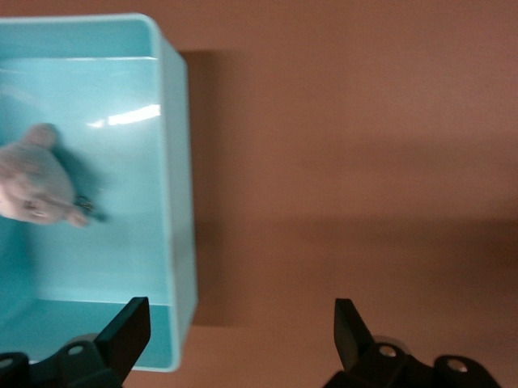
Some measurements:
Panning which way, left or right, would carry the plush toy out of view before it ever reaches the centre?
[1] left [2] right
[2]
Does a leftward nudge carry the plush toy away from the centre or toward the centre of the image?
[1] toward the centre [2] away from the centre
[2]
